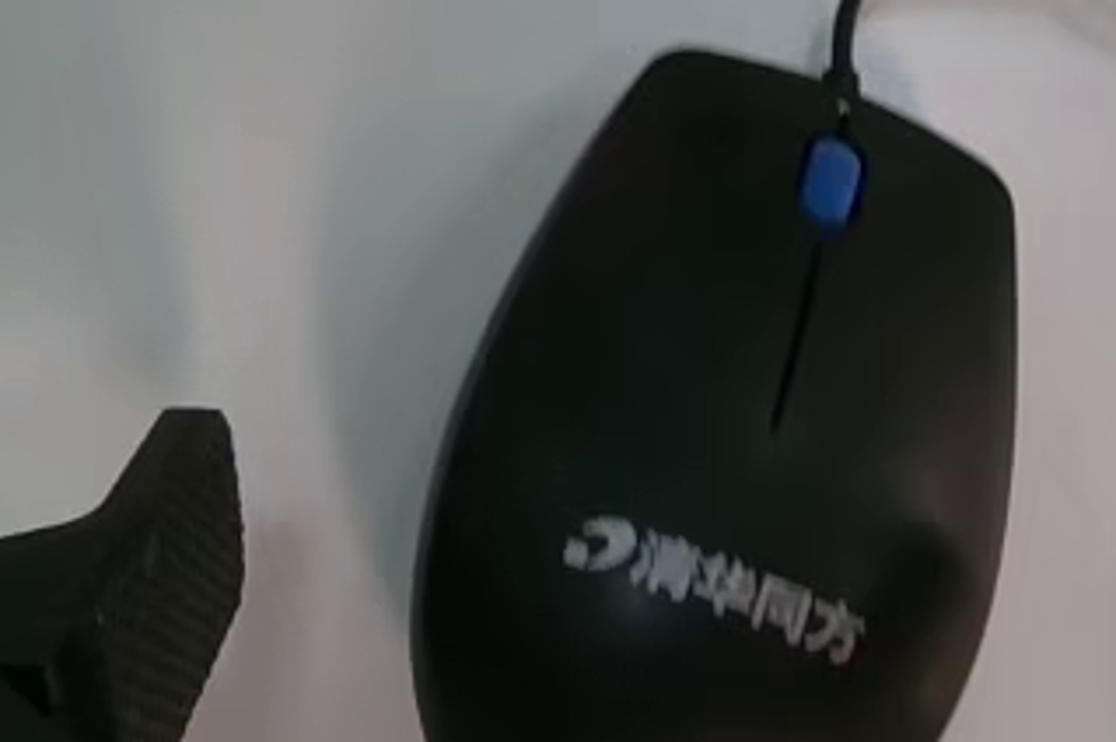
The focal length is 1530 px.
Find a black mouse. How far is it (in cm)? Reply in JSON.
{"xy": [715, 530], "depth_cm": 16.4}
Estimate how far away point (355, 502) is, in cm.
18.7
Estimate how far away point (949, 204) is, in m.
0.192
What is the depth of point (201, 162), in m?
0.200
